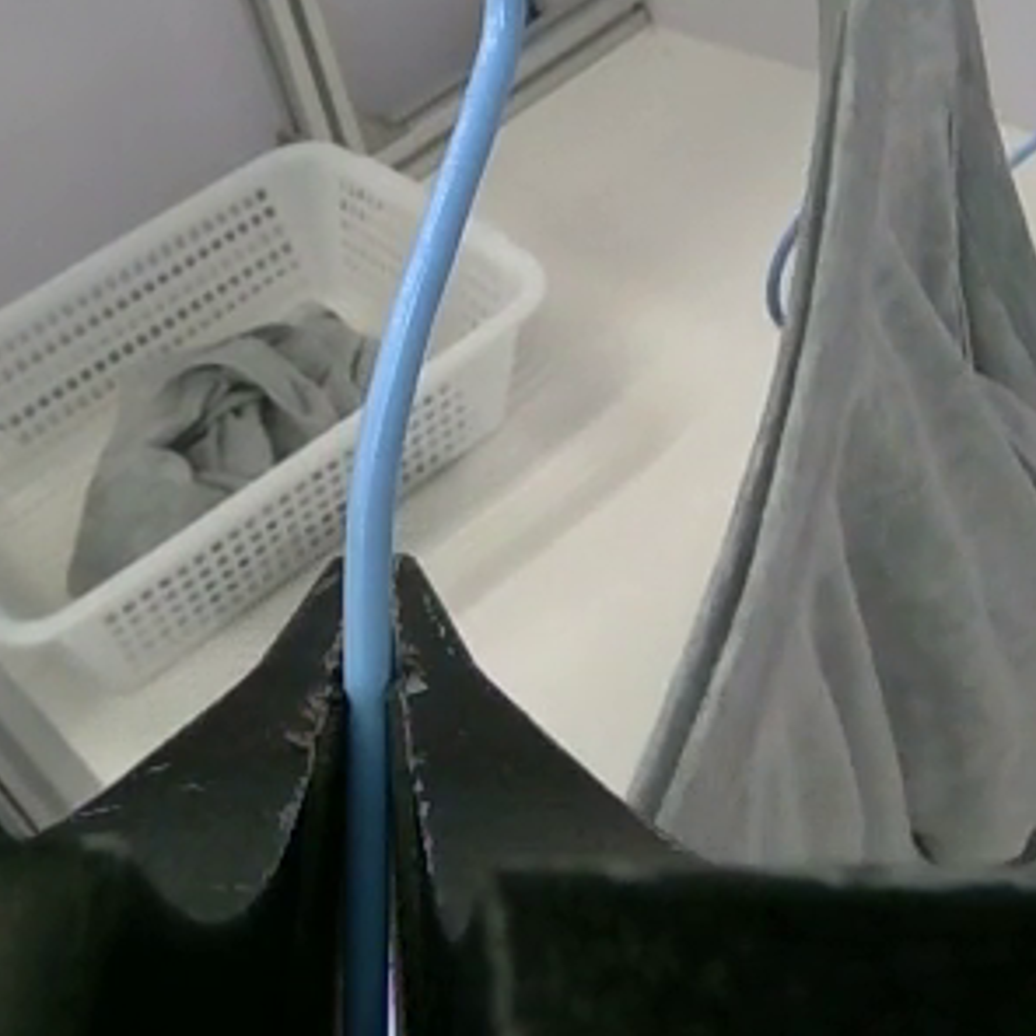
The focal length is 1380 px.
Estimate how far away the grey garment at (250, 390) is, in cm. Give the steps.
True size ~ 18.4 cm
Edges: (85, 503), (345, 326)
Size in the image = sqrt((345 - 85)**2 + (503 - 326)**2) = 315 px
Distance = focal length * true size / size in the image = 1380 * 18.4 / 315 = 80.6 cm
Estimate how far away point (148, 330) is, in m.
0.881
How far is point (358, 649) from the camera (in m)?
0.116
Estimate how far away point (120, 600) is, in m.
0.640
